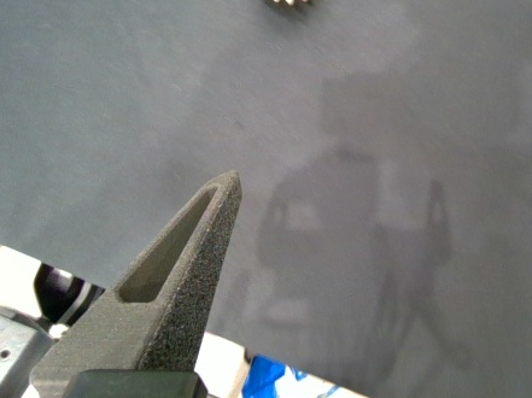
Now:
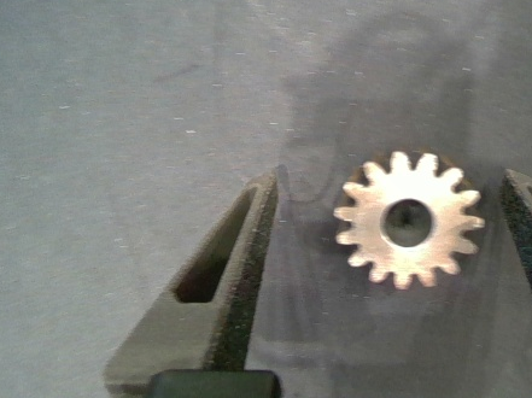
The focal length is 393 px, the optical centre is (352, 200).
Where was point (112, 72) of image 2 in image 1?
out of view
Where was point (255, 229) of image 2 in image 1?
on the gripper
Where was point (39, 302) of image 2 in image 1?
[61, 84]
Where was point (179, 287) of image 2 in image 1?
on the gripper
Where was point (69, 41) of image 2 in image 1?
out of view
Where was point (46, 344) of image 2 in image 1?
[65, 117]
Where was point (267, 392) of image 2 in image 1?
on the gripper
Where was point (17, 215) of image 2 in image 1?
[48, 21]
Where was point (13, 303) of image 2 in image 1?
[43, 88]
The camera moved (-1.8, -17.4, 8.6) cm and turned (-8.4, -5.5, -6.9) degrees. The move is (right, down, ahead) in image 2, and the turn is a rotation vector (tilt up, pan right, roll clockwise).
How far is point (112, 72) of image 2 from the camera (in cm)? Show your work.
In image 1: out of view, so can't triangulate
Estimated depth ≈ 13.4 cm
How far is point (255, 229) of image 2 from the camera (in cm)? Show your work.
In image 1: it moves with the camera, so can't triangulate
Estimated depth ≈ 9.6 cm
